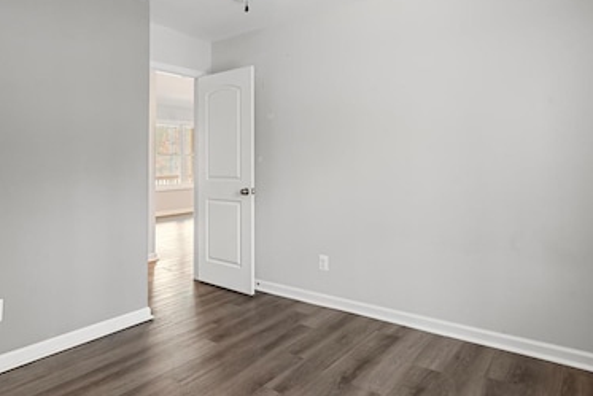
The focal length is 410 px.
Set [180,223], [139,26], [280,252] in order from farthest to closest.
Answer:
[180,223] > [280,252] > [139,26]

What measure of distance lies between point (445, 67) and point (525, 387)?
2012mm

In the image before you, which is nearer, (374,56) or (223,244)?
(374,56)

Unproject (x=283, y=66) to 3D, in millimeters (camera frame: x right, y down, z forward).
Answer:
(-120, -1233, 3656)

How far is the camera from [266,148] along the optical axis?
3.86 m

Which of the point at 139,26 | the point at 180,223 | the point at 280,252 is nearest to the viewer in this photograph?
the point at 139,26

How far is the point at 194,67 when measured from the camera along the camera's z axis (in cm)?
403

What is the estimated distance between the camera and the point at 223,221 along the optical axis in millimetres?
4008

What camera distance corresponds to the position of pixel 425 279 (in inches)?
119

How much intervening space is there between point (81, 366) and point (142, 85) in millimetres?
1997

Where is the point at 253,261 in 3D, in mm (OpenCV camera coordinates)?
(-402, 572, 3823)

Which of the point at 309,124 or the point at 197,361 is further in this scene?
the point at 309,124

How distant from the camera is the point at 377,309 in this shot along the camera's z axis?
327cm

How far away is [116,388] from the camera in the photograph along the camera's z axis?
2.31 m

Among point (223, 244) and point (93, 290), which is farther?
point (223, 244)

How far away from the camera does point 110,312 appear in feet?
9.98

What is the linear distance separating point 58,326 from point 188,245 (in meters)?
3.20

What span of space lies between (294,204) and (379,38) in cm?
158

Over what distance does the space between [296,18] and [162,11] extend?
45.6 inches

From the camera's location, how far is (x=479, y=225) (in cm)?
277

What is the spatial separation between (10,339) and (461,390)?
264cm

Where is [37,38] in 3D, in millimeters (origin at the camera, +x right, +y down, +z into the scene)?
(-1674, -1032, 2510)

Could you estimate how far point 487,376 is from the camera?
7.97ft
